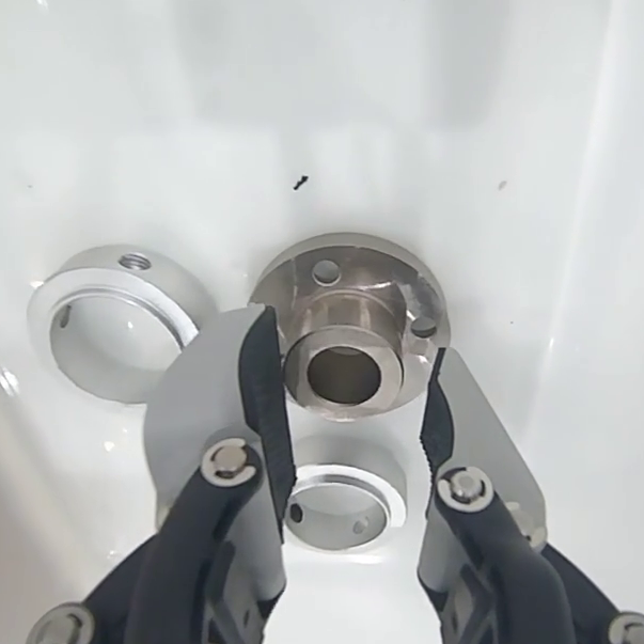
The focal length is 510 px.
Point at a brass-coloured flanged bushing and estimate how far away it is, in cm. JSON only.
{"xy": [350, 327], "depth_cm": 12.0}
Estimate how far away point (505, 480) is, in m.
0.091
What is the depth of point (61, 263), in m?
0.140
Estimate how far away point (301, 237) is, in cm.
13.3
